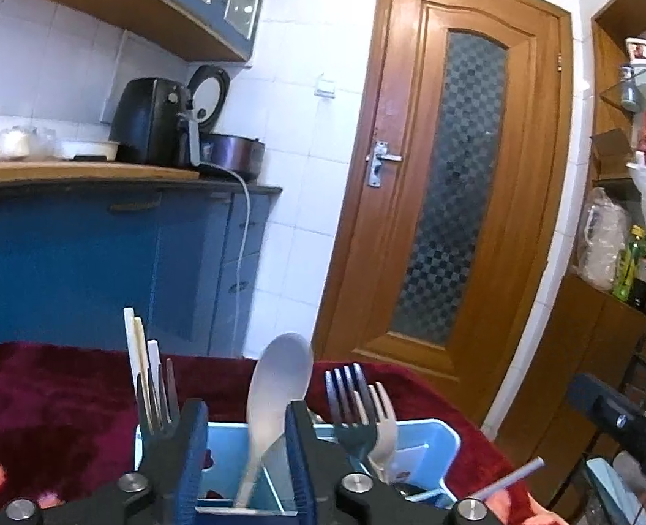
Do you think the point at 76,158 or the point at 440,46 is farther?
the point at 440,46

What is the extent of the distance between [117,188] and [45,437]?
498mm

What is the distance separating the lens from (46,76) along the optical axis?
791 mm

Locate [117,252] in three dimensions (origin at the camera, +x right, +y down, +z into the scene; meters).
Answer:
(-0.395, -0.028, 0.659)

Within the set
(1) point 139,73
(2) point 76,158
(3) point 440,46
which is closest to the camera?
(2) point 76,158

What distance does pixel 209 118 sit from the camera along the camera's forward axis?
1.43 metres

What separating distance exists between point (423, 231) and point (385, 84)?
1.935ft

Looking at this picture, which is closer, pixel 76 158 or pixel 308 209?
pixel 76 158

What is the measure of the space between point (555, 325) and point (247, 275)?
1.21m

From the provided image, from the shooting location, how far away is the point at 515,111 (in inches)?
50.79

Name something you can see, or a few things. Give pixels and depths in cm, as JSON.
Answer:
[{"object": "dark fork", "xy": [347, 402], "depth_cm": 20.1}, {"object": "pale grey spoon", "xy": [274, 402], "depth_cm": 17.4}, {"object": "white fork", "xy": [384, 423], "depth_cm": 20.7}, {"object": "white straw-like stick", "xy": [503, 481], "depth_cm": 18.4}, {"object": "dark red cloth", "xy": [44, 408], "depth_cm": 25.6}, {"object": "light blue utensil holder", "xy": [433, 441], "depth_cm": 22.9}]

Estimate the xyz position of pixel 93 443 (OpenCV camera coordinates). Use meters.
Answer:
(-0.186, 0.148, 0.244)

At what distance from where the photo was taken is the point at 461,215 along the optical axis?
55.42 inches

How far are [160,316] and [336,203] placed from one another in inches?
33.70

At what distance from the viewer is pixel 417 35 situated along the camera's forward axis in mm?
1299

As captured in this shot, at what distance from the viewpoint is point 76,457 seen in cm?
22.0

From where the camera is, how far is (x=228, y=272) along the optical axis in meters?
1.26

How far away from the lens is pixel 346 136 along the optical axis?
1.44 metres
